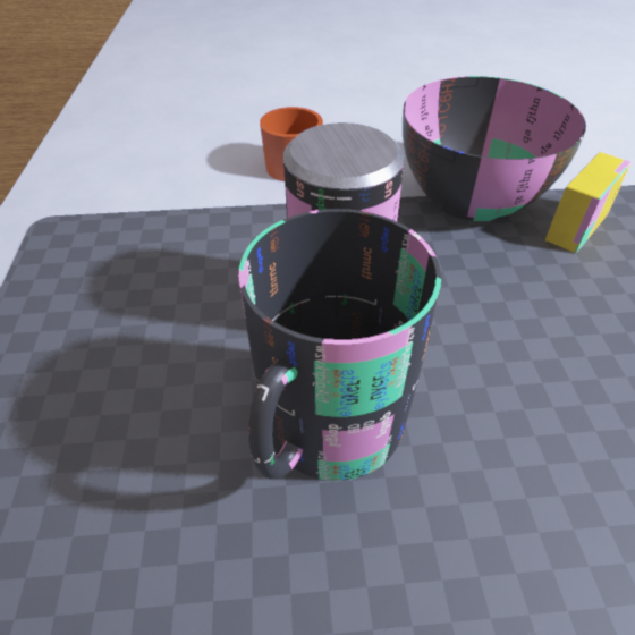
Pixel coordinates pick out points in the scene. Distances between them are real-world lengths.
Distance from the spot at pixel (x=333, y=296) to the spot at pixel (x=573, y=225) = 8.6 inches
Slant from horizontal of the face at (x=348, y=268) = 89°
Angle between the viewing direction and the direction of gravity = 43°
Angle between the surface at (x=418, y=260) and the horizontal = 90°
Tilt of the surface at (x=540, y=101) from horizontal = 85°
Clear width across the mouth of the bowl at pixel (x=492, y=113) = 5.4 inches
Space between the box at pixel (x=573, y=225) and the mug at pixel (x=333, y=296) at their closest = 7.6 inches
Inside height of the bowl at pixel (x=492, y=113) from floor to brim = 2.8 inches
